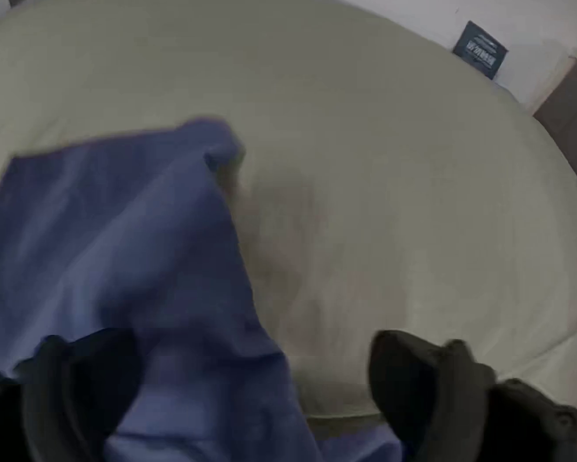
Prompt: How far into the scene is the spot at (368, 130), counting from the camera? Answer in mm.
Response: Approximately 203 millimetres.

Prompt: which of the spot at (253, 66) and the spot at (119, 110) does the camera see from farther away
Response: The spot at (253, 66) lies farther out.

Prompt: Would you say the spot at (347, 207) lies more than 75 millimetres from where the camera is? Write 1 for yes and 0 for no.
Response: 1

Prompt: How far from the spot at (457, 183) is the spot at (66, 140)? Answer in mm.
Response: They're about 342 millimetres apart.

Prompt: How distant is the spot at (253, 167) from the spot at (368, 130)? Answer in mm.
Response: Somewhere around 115 millimetres.

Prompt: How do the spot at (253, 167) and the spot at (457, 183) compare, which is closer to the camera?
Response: The spot at (253, 167), it seems.

